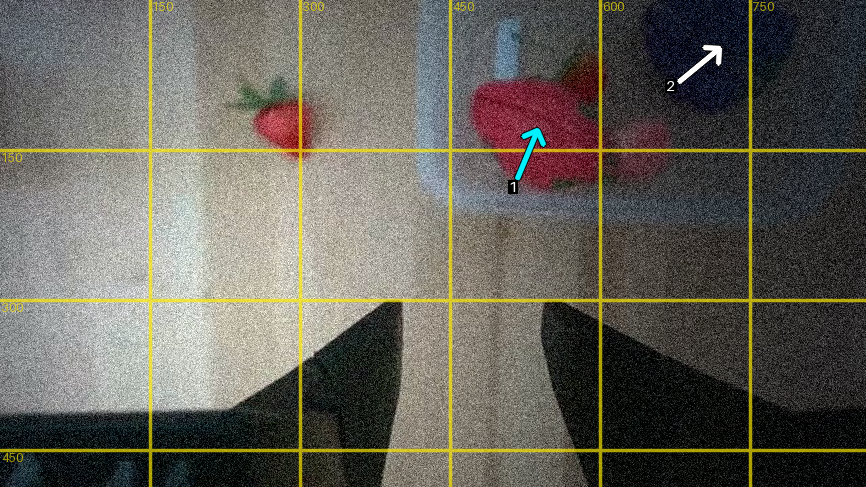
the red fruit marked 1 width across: 5.6 cm
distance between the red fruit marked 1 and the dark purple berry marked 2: 7.9 cm
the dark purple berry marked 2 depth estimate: 17.9 cm
